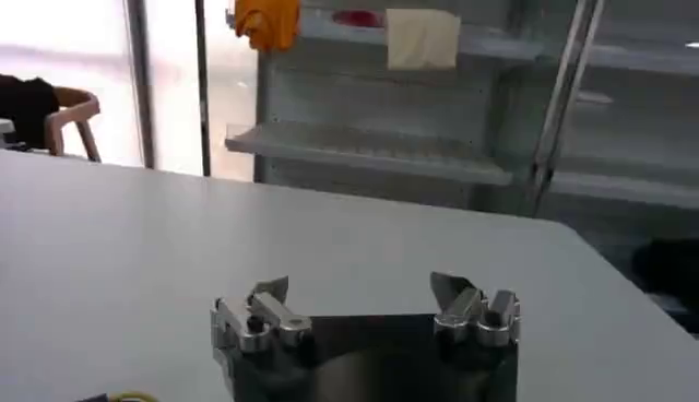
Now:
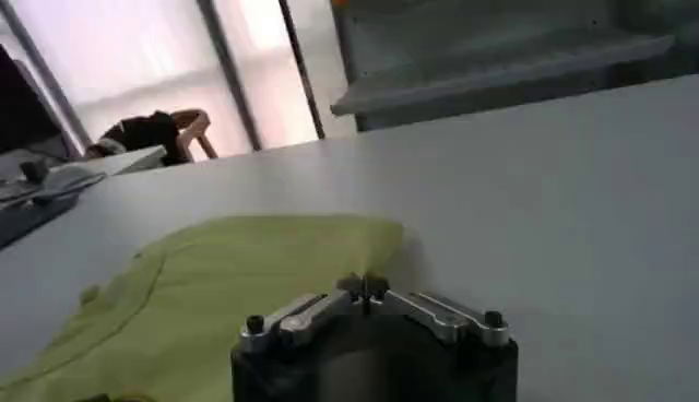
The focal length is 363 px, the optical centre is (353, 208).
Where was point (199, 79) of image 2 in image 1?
[104, 62]
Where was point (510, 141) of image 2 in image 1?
[333, 228]
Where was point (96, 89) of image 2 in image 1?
out of view
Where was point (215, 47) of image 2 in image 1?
[133, 39]
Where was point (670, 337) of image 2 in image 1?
out of view
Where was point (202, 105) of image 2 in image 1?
[97, 90]
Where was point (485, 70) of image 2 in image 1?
[374, 153]
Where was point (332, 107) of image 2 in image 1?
[228, 141]
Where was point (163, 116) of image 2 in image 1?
[43, 86]
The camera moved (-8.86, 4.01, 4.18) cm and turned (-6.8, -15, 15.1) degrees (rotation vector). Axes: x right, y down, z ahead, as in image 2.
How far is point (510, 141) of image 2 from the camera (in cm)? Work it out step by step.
Same point in image 1: (333, 228)
Lens distortion: small
Corrected for the turn = (333, 228) rotated by (6.8, 15, -15.1) degrees = (428, 177)
Parallax in x = 428 − 510 = -82 px
Pixels from centre = 428 − 353 = 75 px
Depth = (focal length × move right − pixels from centre × move ahead) ÷ parallax = (363 × (-8.86) − 75 × 4.18) ÷ (-82) = (-3216.18 − 313.5) ÷ (-82) = -3529.68 ÷ (-82) = 43.0 cm
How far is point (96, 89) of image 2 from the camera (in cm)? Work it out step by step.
Same point in image 1: out of view, so can't triangulate
Estimated depth ≈ 212.0 cm
